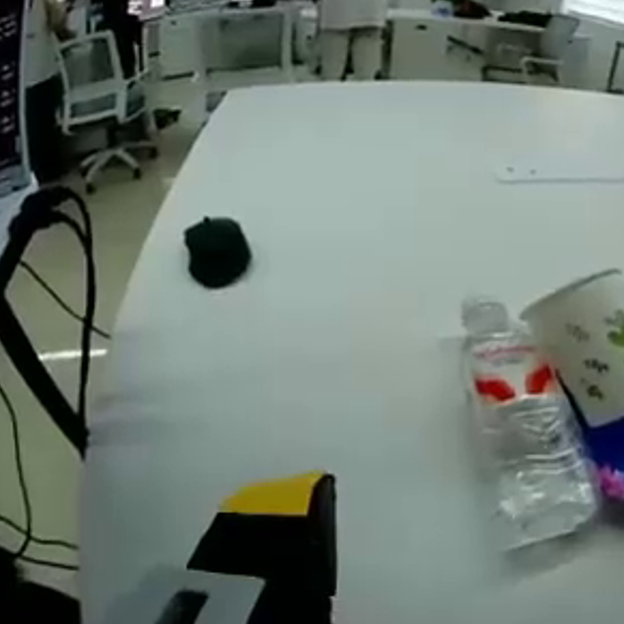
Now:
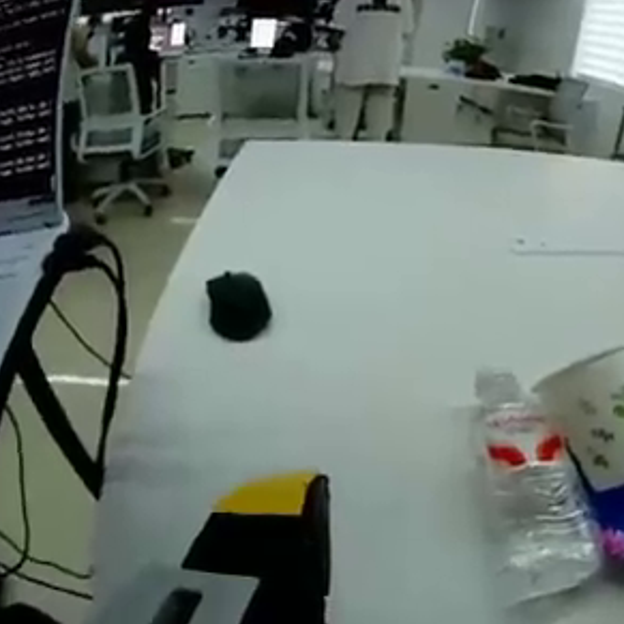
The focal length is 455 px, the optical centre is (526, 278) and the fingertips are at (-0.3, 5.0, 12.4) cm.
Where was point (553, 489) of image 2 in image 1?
[544, 425]
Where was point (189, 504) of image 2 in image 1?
[170, 459]
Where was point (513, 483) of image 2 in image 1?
[501, 420]
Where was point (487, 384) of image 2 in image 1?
[474, 314]
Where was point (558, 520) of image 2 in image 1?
[551, 459]
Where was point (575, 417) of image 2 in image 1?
[567, 345]
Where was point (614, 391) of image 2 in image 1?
[607, 315]
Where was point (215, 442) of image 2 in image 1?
[197, 394]
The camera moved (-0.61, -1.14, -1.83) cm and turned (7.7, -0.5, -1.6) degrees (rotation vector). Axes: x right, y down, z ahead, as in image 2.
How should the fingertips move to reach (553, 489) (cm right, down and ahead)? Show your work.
Match in image 1: (544, 425)
Lens distortion: too large to triangulate
Estimated depth ~ 25.3 cm
Right of the camera ~ 1.6 cm
Down from the camera ~ 12.7 cm
Offset = (right, down, depth) - fingertips = (1.6, 12.7, 25.3) - (-0.3, 5.0, 12.4) = (1.9, 7.7, 12.9) cm
If I closed now, would that point be between the fingertips? no
